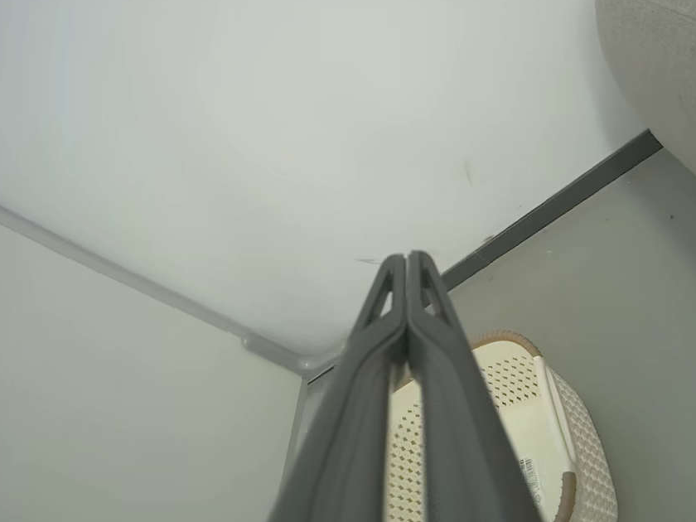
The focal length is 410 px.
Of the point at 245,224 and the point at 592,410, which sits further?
the point at 245,224

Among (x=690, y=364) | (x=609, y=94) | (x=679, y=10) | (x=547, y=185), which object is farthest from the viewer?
(x=547, y=185)

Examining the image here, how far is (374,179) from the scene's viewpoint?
0.657 meters

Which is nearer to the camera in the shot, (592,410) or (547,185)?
(592,410)

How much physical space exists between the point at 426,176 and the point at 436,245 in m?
0.149

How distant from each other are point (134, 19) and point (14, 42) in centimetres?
17.3

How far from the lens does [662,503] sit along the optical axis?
381 millimetres

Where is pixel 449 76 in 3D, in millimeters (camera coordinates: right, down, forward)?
(135, -245, 531)

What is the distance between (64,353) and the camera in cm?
69.3

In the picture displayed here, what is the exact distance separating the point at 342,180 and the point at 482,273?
0.323m

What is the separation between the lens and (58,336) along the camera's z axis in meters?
0.702

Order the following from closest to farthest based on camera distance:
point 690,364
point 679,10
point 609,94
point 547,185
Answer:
point 679,10, point 690,364, point 609,94, point 547,185

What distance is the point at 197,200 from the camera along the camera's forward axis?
0.720 m

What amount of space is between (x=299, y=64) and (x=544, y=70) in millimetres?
323

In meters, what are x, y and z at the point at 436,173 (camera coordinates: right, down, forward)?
(0.140, -0.138, 0.639)

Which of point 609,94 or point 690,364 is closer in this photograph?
point 690,364

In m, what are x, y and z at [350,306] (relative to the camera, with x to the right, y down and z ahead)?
(0.007, 0.095, 0.877)

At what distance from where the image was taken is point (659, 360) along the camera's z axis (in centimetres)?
44.8

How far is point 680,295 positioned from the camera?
0.464 m

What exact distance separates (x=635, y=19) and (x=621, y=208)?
34.2cm

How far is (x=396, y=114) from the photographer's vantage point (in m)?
0.577

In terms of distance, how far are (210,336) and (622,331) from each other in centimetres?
73.9

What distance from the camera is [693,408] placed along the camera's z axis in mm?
399
